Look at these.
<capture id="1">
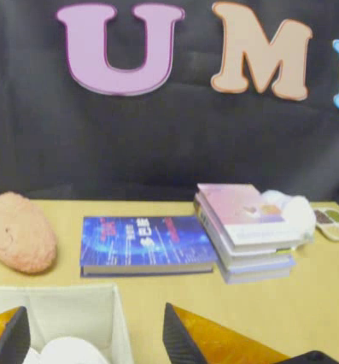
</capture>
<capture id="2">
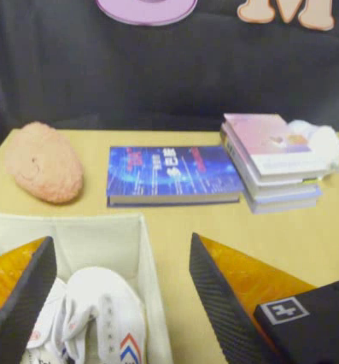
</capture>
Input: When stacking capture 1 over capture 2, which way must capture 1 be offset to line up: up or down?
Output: up
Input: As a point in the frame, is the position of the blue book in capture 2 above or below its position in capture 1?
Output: above
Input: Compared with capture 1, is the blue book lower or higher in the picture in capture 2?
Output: higher
